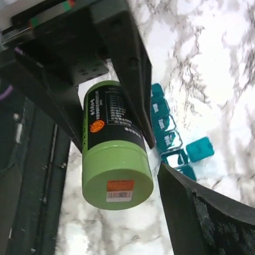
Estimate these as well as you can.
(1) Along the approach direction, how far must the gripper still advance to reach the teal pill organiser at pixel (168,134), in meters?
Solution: 0.178 m
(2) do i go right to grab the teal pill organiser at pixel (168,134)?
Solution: yes
